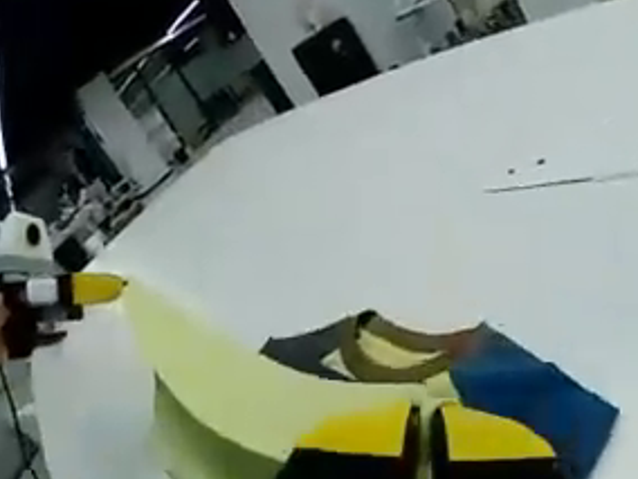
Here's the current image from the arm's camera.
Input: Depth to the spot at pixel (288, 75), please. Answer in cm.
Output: 313.6 centimetres
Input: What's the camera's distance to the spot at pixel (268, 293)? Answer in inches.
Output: 22.8 inches
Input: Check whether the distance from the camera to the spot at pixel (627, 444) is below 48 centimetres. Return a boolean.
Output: true
